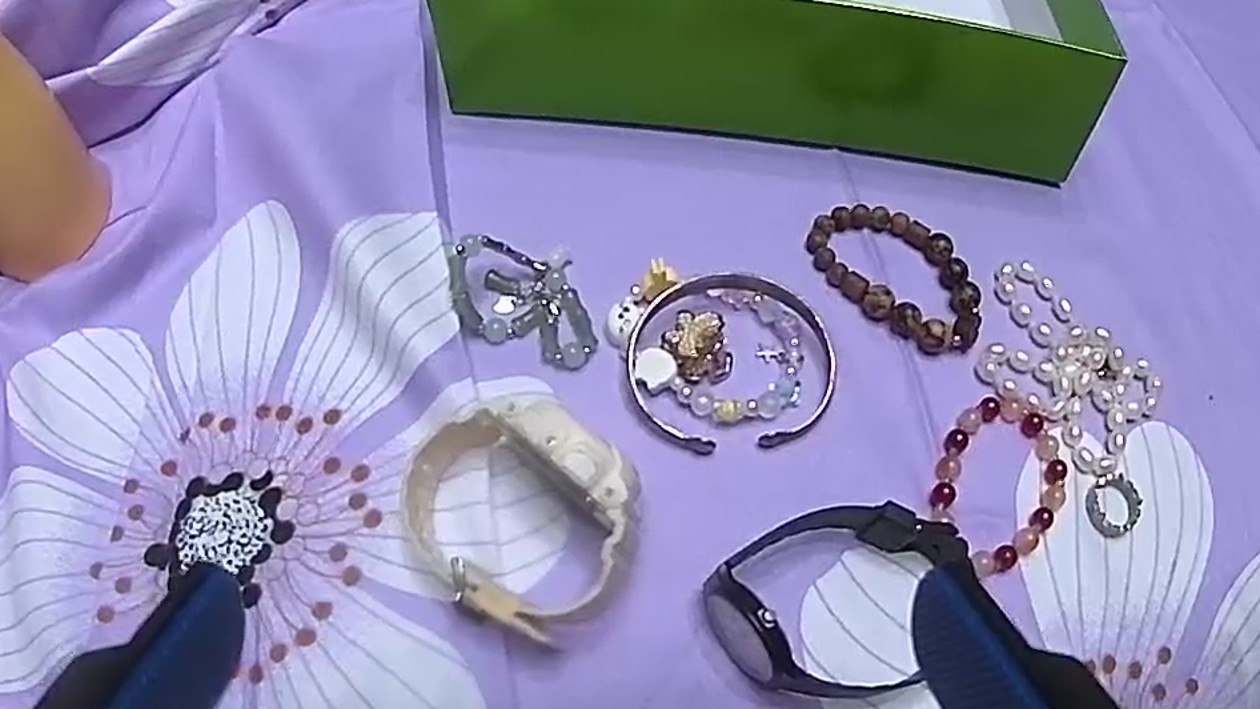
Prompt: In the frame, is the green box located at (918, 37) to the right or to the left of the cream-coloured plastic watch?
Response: right

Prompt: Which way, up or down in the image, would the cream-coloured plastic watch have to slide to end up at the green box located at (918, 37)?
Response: up

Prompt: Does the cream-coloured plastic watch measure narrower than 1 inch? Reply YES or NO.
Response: NO

